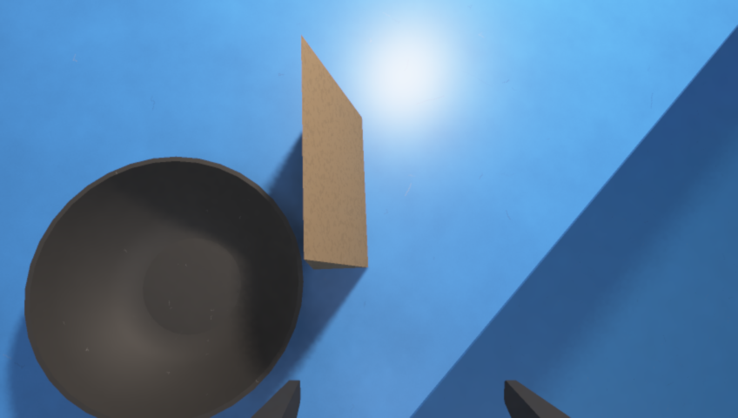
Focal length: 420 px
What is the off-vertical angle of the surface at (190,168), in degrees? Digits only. 22
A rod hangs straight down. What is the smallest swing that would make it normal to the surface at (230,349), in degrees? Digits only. 40
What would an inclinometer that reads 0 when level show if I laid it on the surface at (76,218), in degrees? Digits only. 68
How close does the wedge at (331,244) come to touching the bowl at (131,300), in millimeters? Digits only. 5
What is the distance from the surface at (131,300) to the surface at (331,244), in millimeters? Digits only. 159
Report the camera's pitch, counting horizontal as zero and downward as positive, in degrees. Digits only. 78
